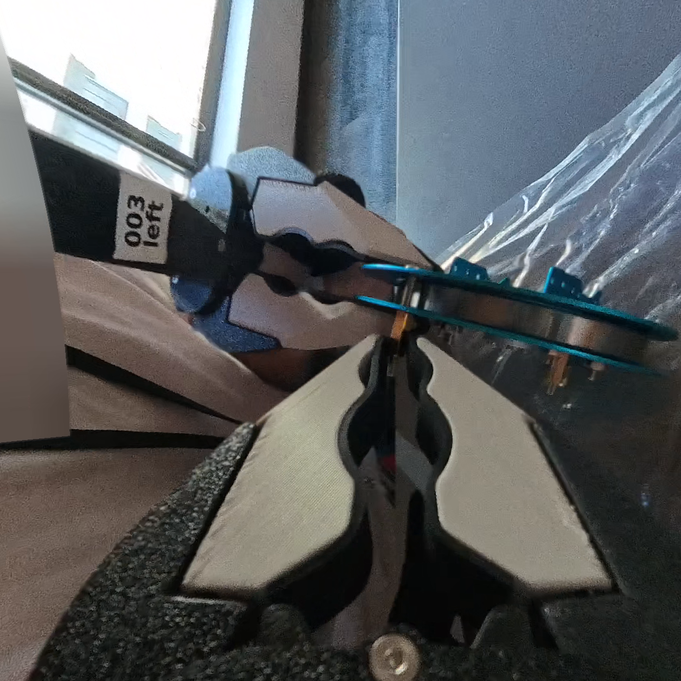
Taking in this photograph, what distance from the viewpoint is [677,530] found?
0.148m

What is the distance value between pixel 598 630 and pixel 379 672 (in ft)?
0.097

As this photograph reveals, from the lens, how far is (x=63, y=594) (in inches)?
7.81

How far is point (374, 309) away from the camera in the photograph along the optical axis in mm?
153

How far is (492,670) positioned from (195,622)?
0.039 m

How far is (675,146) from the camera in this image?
0.193 m

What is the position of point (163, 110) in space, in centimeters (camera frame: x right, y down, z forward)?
(-73.1, -97.0, 212.6)

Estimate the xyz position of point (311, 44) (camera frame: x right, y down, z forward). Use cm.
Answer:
(-11.3, -150.2, 245.5)

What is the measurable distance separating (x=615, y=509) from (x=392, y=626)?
225 millimetres

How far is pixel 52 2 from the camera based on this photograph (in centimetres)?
192.0

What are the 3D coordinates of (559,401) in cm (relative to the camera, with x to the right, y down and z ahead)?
(10.9, 3.1, 20.1)

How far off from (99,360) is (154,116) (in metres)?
2.165

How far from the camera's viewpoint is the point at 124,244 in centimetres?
22.7

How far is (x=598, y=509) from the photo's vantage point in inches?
2.63

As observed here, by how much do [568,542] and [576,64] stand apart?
28.5cm

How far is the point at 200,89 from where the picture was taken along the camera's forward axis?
2257 mm

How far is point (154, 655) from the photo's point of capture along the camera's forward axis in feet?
0.183
